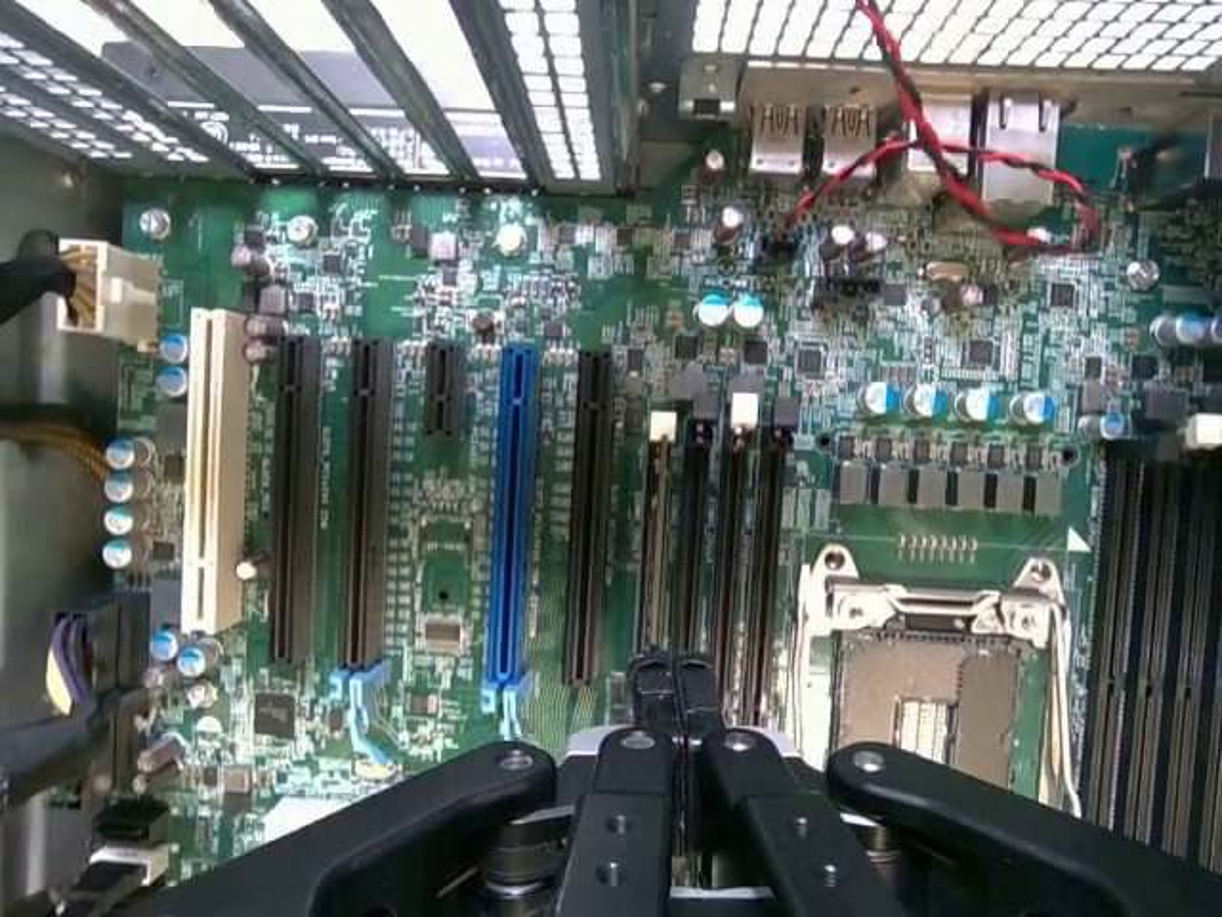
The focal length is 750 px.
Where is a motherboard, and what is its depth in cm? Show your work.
Position in the image: (464, 449)
Edges: (113, 533), (1183, 448)
Apparent size = √((1183 - 113)² + (533 - 448)²) = 1073 px
Actual size ≈ 27.9 cm
Depth = focal length · actual size / apparent size = 750 · 27.9 / 1073 = 19.5 cm
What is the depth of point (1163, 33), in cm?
14.9
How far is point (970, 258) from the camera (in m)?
0.20
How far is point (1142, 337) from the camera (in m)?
0.20
